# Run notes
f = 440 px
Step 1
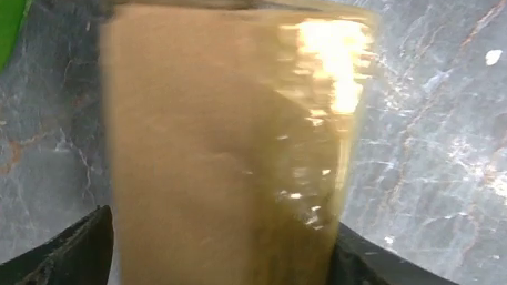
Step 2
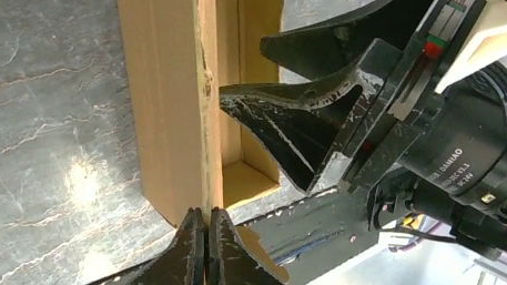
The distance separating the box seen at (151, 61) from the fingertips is 130 millimeters.
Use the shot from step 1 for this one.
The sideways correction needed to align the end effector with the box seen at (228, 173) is 6 millimeters to the right.
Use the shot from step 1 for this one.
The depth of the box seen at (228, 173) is 102 millimeters.
